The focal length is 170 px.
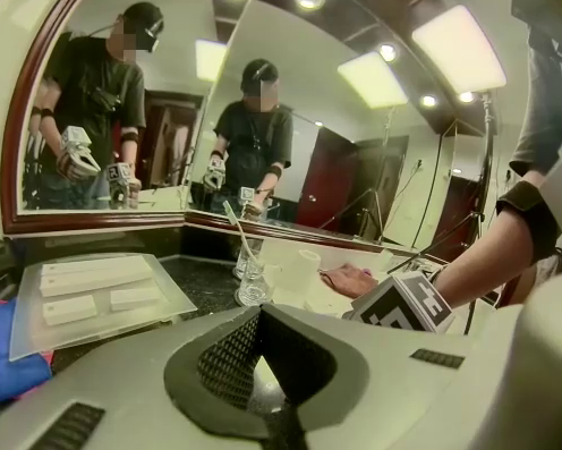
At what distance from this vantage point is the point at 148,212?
0.31 meters

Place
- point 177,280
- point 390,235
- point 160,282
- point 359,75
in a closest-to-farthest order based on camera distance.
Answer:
point 160,282 → point 177,280 → point 359,75 → point 390,235

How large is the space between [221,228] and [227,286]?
0.16 metres

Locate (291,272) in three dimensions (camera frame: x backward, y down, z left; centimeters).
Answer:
(-45.8, 12.9, -3.0)

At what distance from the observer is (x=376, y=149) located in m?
2.00

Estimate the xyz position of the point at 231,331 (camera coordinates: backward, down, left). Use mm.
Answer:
(-70, 50, 22)

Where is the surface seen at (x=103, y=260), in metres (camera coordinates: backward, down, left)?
(-0.210, 0.069, 0.317)

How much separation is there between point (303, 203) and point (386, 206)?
94.2 cm

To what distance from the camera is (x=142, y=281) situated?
228mm

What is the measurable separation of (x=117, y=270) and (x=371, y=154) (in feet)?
8.56

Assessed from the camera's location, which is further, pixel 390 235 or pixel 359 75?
pixel 390 235

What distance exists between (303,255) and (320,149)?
1.88m

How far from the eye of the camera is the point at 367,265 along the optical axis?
2.404ft

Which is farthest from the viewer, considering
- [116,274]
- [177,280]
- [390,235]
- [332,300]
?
[390,235]

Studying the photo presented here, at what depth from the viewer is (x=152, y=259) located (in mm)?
308

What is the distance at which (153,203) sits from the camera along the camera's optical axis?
0.31 m

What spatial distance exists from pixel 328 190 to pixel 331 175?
0.688 ft

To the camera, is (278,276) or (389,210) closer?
(278,276)

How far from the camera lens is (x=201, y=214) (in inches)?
16.43

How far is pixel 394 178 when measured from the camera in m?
1.65

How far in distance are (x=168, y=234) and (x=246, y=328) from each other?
39.0cm

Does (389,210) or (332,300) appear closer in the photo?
(332,300)

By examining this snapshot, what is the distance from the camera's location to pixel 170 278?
0.923 ft
